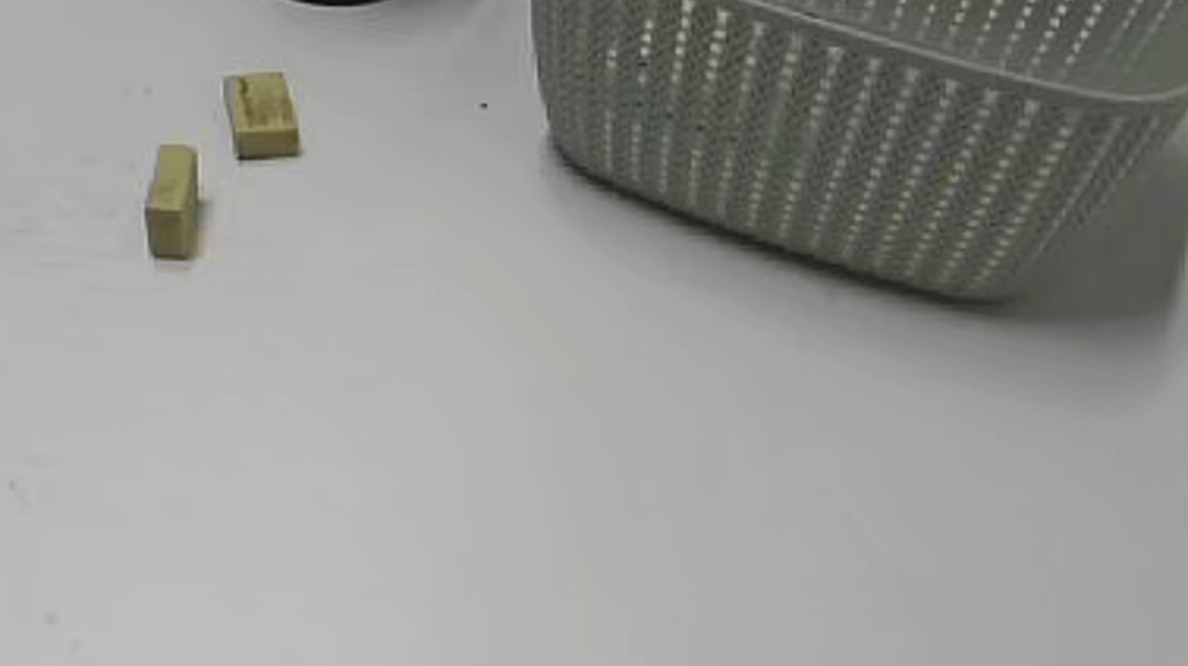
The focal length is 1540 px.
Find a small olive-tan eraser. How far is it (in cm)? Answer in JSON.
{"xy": [171, 202], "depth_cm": 47.7}
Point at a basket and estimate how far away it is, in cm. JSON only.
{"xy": [891, 54], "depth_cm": 42.4}
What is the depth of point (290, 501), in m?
0.429
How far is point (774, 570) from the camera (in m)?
0.421
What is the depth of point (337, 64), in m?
0.558
